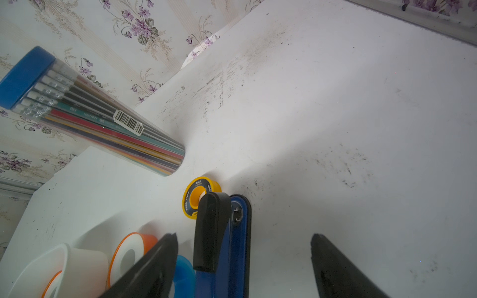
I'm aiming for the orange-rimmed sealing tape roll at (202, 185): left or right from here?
Left.
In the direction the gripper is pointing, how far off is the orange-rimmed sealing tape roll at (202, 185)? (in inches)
Approximately 4.8 inches.
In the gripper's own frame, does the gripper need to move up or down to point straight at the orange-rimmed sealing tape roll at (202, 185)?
Down.
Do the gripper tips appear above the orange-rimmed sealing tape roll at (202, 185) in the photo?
No.
